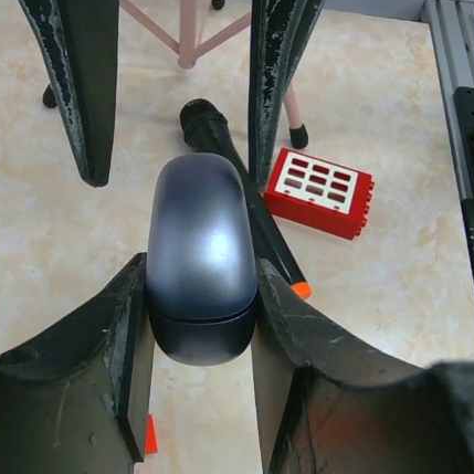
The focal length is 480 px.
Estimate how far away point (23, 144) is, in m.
0.53
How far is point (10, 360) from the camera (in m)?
0.07
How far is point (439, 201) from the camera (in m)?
0.51
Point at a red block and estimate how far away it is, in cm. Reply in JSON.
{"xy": [318, 195], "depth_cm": 46.5}
